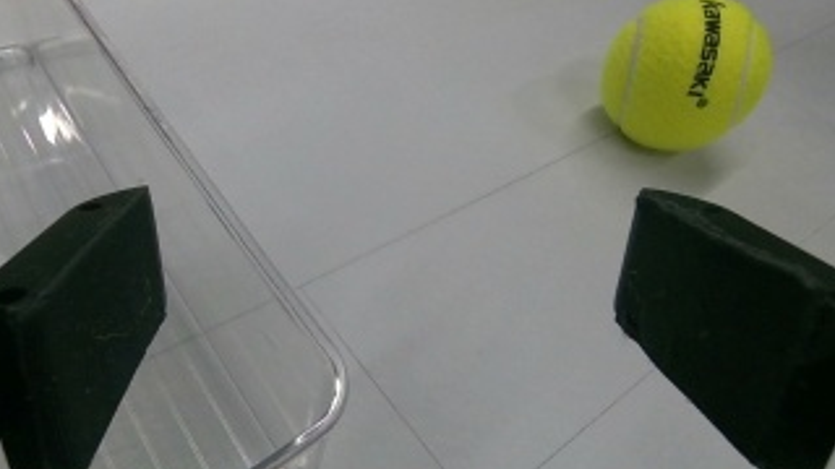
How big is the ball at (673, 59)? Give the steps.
True size ~ 6.1 cm
Edges: (635, 21), (737, 122)
Size in the image = sqrt((737 - 635)**2 + (122 - 21)**2) = 144 px
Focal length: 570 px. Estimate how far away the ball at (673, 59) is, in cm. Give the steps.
Distance from the camera = focal length * true size / size in the image = 570 * 6.1 / 144 = 24.1 cm
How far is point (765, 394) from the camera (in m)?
0.070
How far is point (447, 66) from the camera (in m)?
0.294
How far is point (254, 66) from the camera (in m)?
0.272
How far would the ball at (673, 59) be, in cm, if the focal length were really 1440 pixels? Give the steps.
Distance from the camera = focal length * true size / size in the image = 1440 * 6.1 / 144 = 61.0 cm
